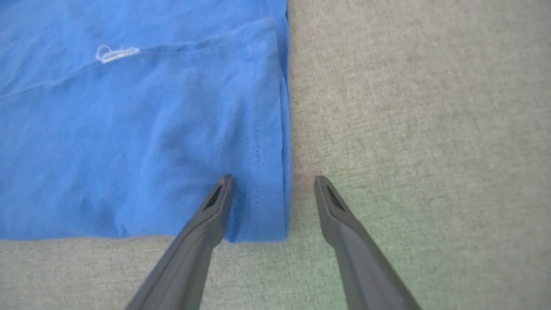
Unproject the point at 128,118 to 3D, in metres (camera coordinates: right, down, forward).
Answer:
(-0.078, -0.019, 0.112)

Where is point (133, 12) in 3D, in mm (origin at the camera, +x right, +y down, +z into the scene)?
(-89, -90, 129)

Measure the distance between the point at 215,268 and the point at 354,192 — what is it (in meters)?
0.081

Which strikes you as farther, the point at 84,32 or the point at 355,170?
the point at 84,32

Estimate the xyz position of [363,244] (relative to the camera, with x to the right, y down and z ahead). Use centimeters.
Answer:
(2.9, 2.9, 6.9)

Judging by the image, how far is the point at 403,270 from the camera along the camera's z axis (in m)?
0.097

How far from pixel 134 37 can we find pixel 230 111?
0.082 m

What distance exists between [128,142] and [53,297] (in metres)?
0.112

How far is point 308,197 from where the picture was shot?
106 mm

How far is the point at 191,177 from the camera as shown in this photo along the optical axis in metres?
0.103

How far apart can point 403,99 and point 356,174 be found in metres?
0.044

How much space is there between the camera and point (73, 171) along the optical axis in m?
0.116

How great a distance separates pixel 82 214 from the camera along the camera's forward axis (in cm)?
11.2

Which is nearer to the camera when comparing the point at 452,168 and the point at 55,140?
the point at 452,168

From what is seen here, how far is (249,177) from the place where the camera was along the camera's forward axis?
103mm

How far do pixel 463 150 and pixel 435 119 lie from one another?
1.9cm

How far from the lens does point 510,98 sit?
0.098 m

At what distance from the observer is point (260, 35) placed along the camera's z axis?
0.106 metres

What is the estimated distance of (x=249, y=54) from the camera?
108 millimetres

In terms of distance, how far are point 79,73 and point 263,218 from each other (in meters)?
0.137

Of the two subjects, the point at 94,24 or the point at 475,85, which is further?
the point at 94,24
